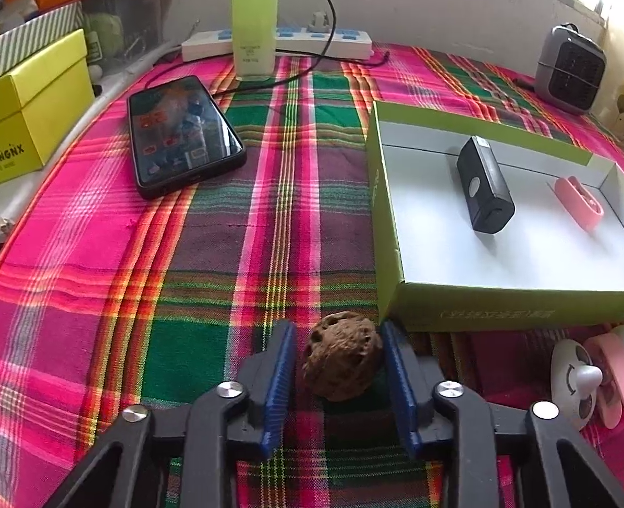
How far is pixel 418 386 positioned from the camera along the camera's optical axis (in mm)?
78

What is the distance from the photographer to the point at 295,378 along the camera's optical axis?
0.118m

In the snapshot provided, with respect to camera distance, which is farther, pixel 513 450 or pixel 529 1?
pixel 529 1

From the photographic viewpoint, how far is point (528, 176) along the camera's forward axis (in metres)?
0.208

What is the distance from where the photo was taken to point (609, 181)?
0.195m

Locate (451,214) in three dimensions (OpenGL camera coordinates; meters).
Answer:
(0.082, 0.023, -0.175)

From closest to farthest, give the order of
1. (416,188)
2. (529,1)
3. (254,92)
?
1. (416,188)
2. (254,92)
3. (529,1)

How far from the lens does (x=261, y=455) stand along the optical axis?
0.219 feet

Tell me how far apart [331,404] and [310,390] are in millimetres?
10

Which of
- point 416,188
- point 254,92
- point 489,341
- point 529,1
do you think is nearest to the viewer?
point 489,341

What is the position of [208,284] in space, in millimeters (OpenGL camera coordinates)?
(-48, -14, -144)

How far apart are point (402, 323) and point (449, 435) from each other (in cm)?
6.1

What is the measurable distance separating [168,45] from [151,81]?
21.5 cm

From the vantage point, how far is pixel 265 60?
0.281m

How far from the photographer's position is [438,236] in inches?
6.46

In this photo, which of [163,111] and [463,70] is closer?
[163,111]

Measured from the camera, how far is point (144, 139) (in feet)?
0.668

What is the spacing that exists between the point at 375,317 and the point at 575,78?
49.2 cm

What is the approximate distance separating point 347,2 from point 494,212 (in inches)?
20.38

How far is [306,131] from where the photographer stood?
22.6cm

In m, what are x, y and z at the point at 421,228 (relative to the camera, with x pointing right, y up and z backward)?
(0.059, 0.014, -0.167)

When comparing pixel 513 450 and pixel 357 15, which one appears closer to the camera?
pixel 513 450

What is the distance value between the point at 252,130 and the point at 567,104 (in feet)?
1.536
